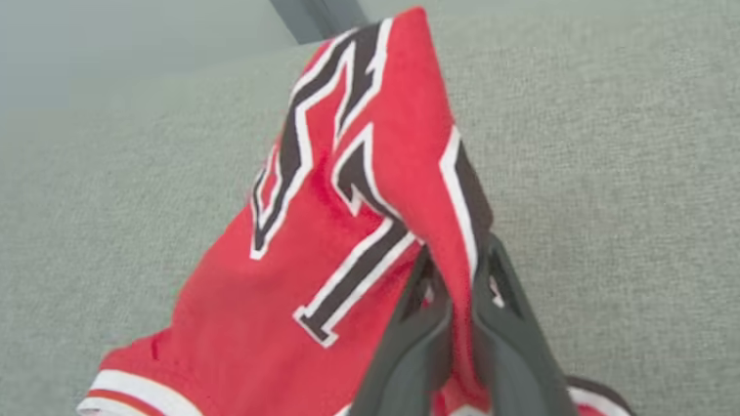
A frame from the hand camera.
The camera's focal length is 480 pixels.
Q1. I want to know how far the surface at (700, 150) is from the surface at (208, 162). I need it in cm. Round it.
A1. In the real scene, the surface at (700, 150) and the surface at (208, 162) are separated by 26 cm, point to point.

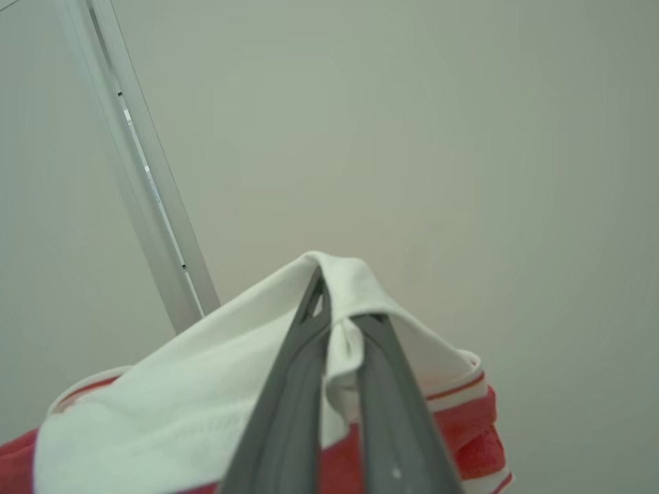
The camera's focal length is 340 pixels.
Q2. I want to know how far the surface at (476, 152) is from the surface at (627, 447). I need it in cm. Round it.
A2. In the real scene, the surface at (476, 152) and the surface at (627, 447) are separated by 43 cm, point to point.

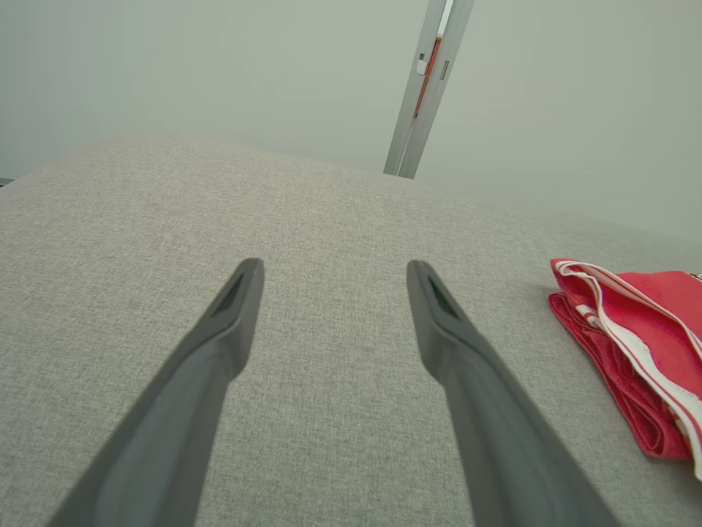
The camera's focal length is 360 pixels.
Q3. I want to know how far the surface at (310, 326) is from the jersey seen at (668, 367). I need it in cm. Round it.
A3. In the real scene, the surface at (310, 326) and the jersey seen at (668, 367) are separated by 24 cm, point to point.

